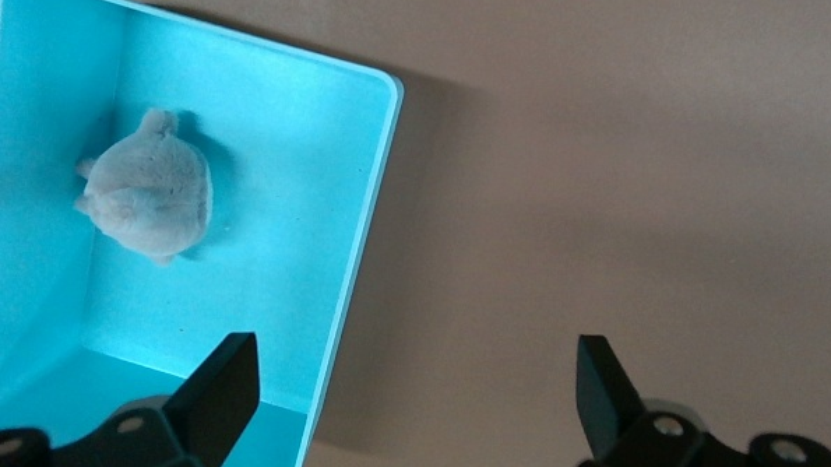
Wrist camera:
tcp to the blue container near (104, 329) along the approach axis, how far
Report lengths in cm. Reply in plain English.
The gripper's remaining advance to be level with the blue container is 29.1 cm.
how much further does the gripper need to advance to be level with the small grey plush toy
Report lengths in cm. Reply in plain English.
Along the tool axis, the small grey plush toy sits beyond the tool tip by 18.9 cm.
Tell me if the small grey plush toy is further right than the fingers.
No.
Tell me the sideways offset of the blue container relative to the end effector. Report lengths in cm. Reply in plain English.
Taken left-right from the claw, the blue container is located 29.1 cm to the left.
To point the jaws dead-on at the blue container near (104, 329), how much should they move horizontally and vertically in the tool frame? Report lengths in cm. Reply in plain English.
The in-plane displacement from the gripper axis to the blue container near (104, 329) amounts to 29.1 cm to the left and 10.9 cm down.
